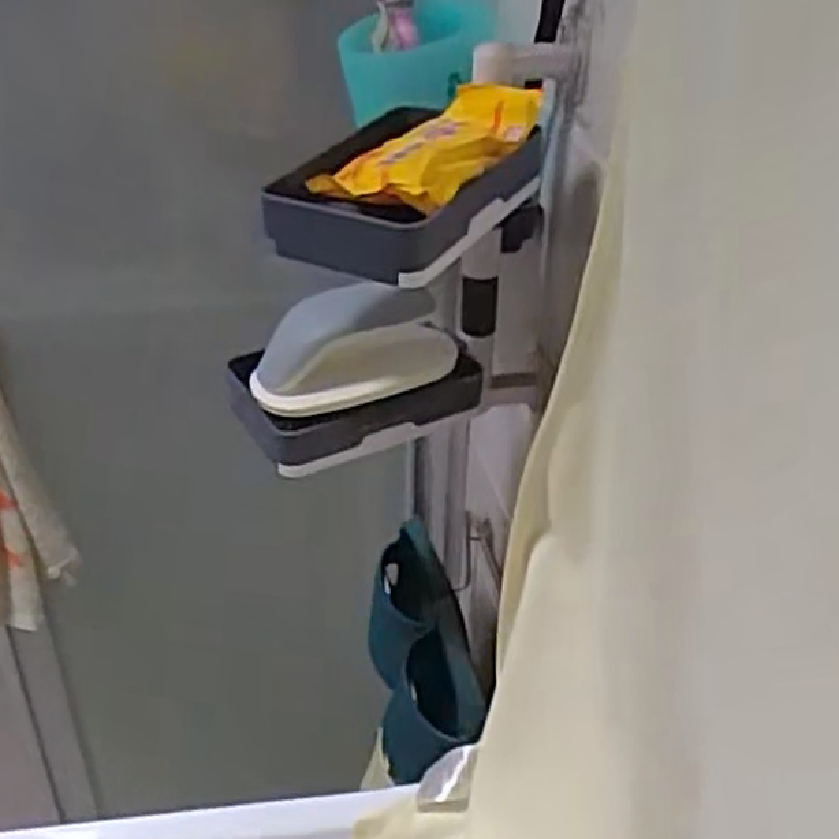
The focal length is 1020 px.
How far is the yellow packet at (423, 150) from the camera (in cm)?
47.9
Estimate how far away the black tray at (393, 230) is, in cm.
47.9
